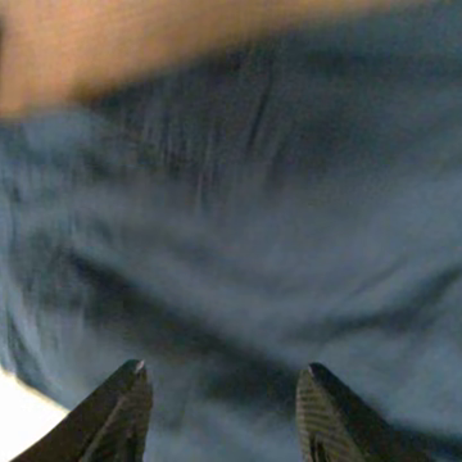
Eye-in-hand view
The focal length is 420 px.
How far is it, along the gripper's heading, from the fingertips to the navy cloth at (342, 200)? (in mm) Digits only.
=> 132
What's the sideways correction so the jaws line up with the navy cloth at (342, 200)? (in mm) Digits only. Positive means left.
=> -61
